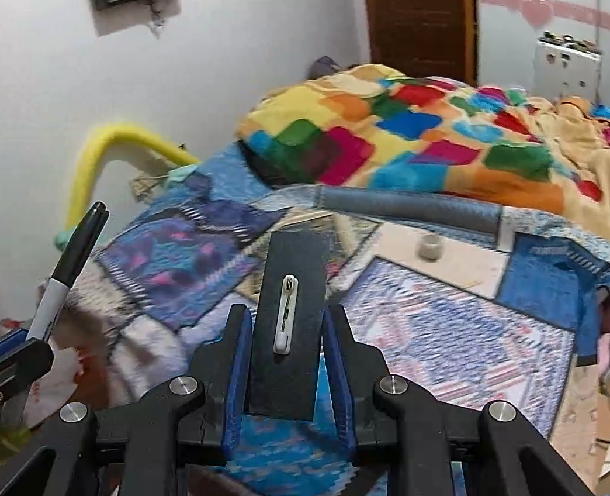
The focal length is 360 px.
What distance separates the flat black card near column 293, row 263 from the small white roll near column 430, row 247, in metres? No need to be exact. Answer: 0.40 metres.
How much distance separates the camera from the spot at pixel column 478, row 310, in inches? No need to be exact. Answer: 17 inches.
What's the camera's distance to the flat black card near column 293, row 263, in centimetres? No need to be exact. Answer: 14 centimetres.
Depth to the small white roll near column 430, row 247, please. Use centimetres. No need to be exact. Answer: 50 centimetres.
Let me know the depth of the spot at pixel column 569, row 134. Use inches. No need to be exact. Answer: 32 inches.
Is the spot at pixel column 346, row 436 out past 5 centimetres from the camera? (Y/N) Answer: Y.
